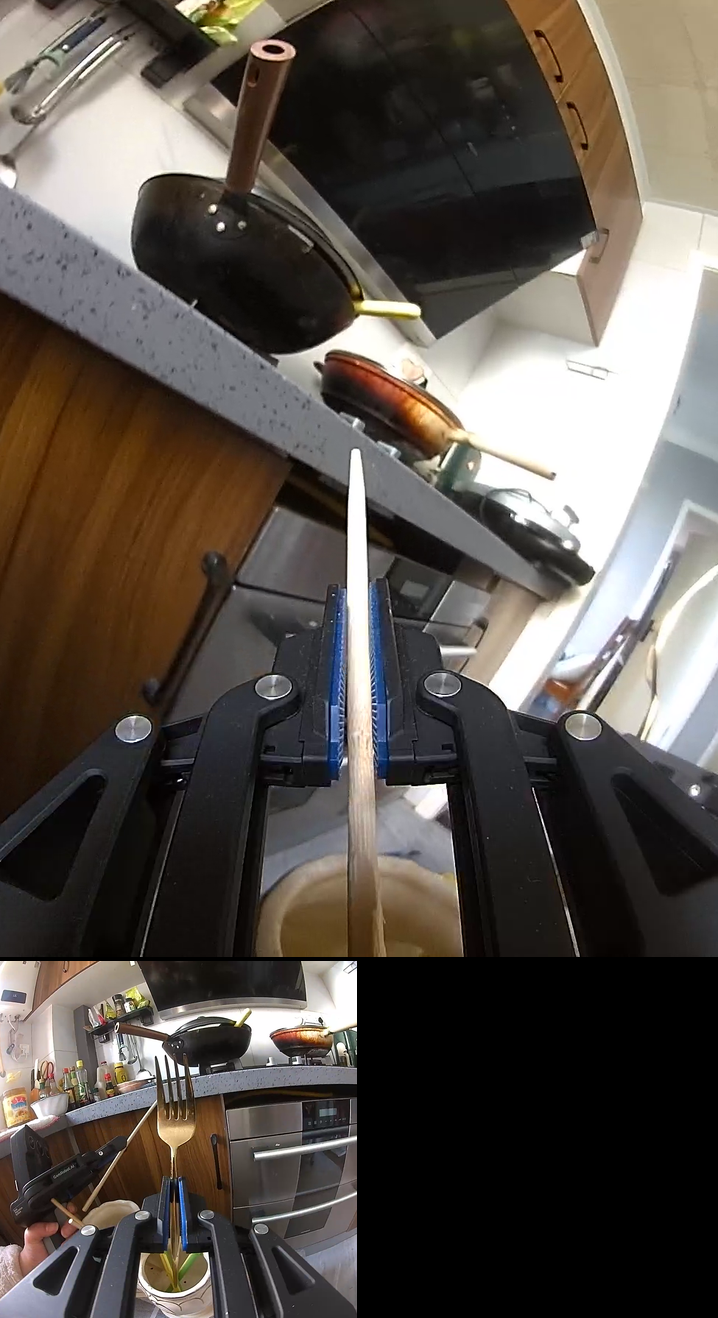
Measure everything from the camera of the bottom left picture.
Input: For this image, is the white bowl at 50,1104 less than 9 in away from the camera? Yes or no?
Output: No.
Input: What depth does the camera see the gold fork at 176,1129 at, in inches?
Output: Approx. 5.4 in.
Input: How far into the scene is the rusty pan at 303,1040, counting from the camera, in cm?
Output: Approx. 43.1 cm.
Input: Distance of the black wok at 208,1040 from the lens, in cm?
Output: Approx. 47.0 cm.
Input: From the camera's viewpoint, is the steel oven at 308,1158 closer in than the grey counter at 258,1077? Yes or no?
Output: No.
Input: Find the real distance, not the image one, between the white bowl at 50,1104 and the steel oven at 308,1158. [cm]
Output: Approx. 88.7 cm.
